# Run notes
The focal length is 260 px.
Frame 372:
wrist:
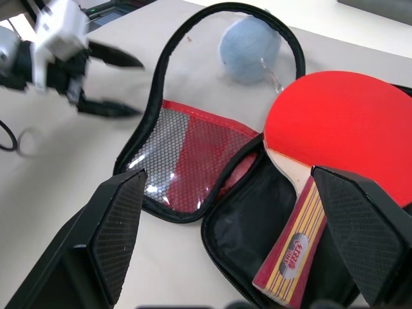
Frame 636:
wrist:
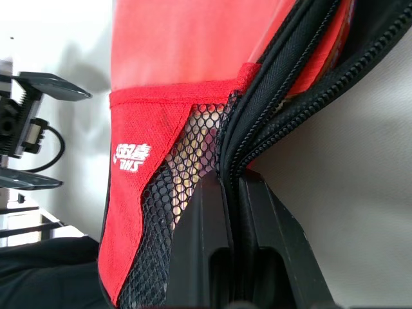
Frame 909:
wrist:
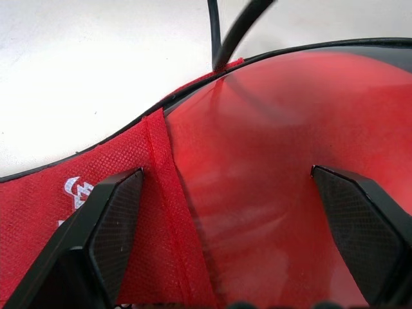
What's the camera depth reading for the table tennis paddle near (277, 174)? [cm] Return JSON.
{"estimate_cm": 10.3}
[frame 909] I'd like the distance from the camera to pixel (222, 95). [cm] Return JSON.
{"estimate_cm": 11.7}
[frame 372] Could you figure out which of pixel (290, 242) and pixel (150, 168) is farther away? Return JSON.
{"estimate": "pixel (150, 168)"}
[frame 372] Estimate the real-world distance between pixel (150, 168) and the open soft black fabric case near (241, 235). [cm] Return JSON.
{"estimate_cm": 12.2}
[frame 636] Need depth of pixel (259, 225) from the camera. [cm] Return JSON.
{"estimate_cm": 6.5}
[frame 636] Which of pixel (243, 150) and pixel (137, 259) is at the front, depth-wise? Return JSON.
{"estimate": "pixel (243, 150)"}
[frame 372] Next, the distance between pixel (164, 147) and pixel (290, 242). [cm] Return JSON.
{"estimate_cm": 16.6}
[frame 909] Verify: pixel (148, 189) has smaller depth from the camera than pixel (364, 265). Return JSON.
{"estimate": false}
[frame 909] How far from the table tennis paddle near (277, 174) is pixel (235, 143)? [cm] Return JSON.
{"estimate_cm": 2.1}
